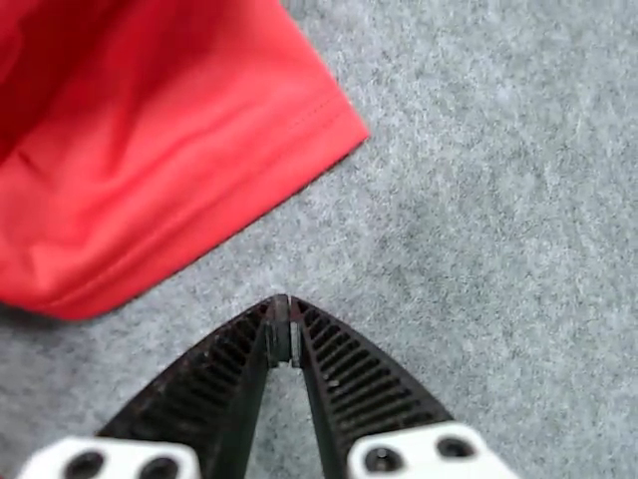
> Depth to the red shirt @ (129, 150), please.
136mm
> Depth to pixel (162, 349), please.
143mm
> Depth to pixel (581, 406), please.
202mm
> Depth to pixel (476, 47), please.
182mm
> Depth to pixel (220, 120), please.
144mm
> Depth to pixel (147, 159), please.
136mm
